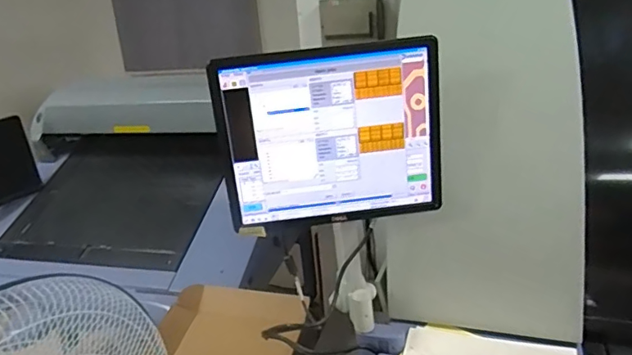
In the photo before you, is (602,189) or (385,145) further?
(602,189)

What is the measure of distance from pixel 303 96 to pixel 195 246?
0.91m

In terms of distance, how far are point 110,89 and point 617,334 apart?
1897 mm

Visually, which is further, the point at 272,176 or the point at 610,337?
the point at 610,337

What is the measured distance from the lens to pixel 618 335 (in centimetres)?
96.4

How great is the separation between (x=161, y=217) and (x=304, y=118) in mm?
1136

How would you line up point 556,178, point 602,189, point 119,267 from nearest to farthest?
point 556,178 < point 602,189 < point 119,267

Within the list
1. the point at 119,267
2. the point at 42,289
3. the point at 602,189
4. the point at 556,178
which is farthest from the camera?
the point at 119,267

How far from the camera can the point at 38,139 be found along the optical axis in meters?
2.05

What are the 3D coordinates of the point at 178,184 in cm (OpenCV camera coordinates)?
(-49.9, 2.5, 185.5)

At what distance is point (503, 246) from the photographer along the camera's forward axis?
971 millimetres

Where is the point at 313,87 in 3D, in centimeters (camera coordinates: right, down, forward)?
(-0.5, -14.5, 82.3)

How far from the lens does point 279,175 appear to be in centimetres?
86.8

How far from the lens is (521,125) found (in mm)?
936

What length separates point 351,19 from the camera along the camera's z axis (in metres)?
1.70

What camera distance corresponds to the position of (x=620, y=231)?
1350mm

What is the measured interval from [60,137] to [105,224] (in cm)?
49.3

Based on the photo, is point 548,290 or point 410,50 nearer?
point 410,50

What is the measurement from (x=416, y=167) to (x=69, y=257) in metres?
1.37

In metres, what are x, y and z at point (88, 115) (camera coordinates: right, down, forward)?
(-0.900, -0.245, 2.018)

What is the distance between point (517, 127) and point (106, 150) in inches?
63.46

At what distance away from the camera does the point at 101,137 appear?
6.717 feet

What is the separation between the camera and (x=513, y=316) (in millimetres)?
986
